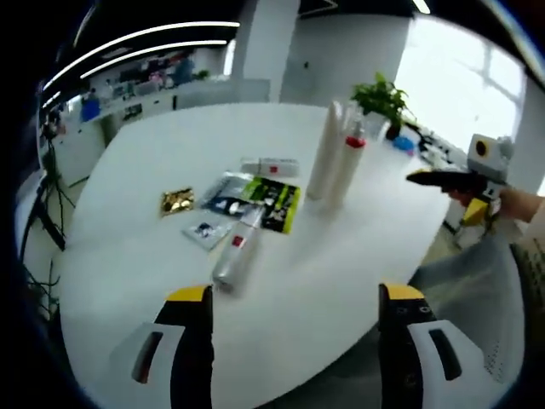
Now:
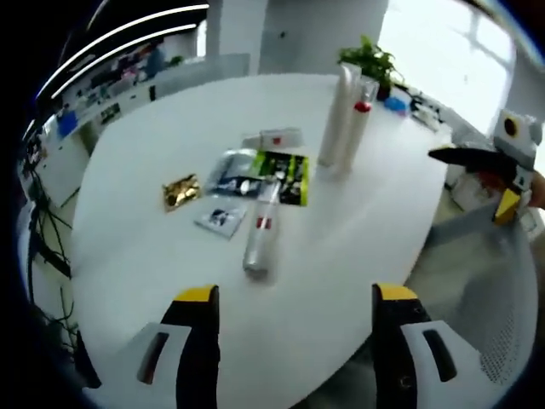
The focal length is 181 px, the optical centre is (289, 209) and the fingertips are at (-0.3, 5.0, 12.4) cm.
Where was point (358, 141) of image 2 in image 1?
[350, 178]
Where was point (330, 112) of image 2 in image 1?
[319, 146]
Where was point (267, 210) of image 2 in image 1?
[248, 231]
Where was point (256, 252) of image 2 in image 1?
[228, 267]
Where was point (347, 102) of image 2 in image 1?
[337, 137]
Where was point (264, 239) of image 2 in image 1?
[239, 256]
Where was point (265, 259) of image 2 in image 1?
[235, 274]
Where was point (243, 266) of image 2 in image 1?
[213, 277]
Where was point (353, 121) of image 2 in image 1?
[344, 156]
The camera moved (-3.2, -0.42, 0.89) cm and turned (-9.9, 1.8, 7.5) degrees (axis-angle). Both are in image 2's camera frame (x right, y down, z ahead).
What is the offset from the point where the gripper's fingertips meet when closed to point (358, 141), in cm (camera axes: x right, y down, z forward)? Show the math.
In image 1: (350, 178)
Lens distortion: too large to triangulate
Depth by eye ≈ 27.3 cm
Right of the camera ≈ 11.6 cm
Down from the camera ≈ -11.3 cm
From the fingertips = (right, down, depth) - fingertips = (11.6, -11.3, 27.3) - (-0.3, 5.0, 12.4) = (11.9, -16.3, 14.9) cm
Would the fingertips close on that exact spot? no
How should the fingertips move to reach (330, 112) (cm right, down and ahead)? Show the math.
In image 1: (319, 146)
Lens distortion: too large to triangulate
Depth by eye ≈ 20.3 cm
Right of the camera ≈ 5.2 cm
Down from the camera ≈ -12.3 cm
From the fingertips = (right, down, depth) - fingertips = (5.2, -12.3, 20.3) - (-0.3, 5.0, 12.4) = (5.5, -17.3, 7.9) cm
Would the fingertips close on that exact spot? no
